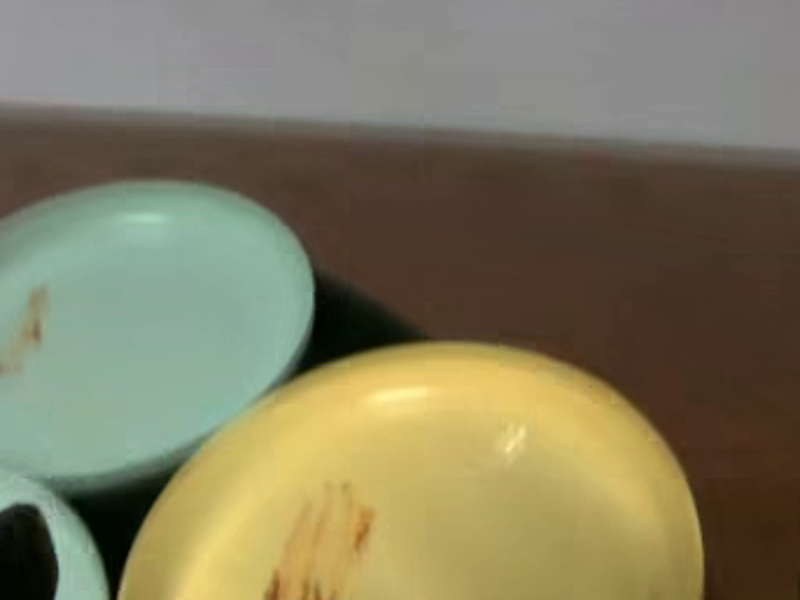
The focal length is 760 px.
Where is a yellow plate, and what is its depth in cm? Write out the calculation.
Pixel: (416, 556)
Edge pixels: (139, 534), (697, 529)
Size in pixels = √((697 − 139)² + (534 − 529)²) = 558 px
Actual size ≈ 19.0 cm
Depth = focal length × actual size / size in pixels = 760 × 19.0 / 558 = 25.9 cm
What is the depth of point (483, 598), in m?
0.260
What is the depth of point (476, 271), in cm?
47.6
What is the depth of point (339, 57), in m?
0.593
